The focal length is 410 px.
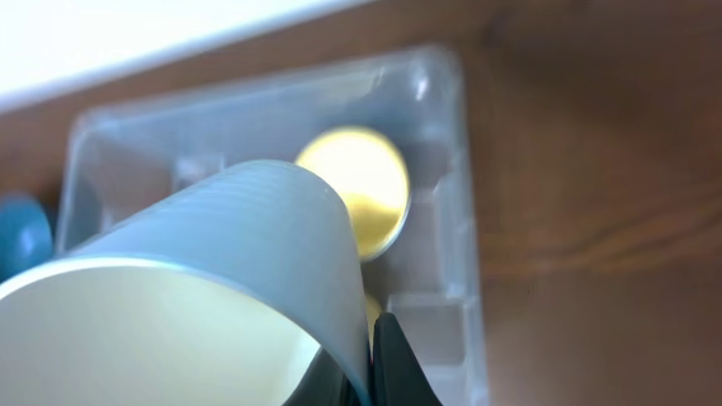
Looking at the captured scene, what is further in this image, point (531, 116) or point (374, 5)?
point (374, 5)

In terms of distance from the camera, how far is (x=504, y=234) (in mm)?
400

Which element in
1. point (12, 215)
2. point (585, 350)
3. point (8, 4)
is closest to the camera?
point (585, 350)

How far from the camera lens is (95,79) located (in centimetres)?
63.0

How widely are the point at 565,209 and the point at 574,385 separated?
0.508 feet

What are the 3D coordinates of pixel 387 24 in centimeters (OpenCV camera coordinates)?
(3.2, -21.2, 48.4)

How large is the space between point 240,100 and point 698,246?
1.365 feet

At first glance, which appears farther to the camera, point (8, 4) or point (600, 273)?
point (8, 4)

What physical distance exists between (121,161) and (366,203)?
272mm

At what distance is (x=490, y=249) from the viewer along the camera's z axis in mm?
401

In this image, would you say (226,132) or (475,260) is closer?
(475,260)

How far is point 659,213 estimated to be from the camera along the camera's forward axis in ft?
1.185

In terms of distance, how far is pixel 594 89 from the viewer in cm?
39.7

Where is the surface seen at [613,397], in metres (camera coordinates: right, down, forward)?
(0.214, 0.165, 0.348)

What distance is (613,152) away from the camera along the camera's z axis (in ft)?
1.252

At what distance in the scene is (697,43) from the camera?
376 millimetres

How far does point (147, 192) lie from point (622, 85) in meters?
0.516

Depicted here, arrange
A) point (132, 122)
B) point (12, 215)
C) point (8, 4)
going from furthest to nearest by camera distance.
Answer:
point (12, 215) → point (8, 4) → point (132, 122)

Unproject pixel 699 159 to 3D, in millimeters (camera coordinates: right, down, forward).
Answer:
(300, -39, 359)

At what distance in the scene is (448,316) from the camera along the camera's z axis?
15.80 inches

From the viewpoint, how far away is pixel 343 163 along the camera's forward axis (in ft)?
1.299

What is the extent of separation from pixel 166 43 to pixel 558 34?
49.4cm

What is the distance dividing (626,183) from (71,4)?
2.052 feet
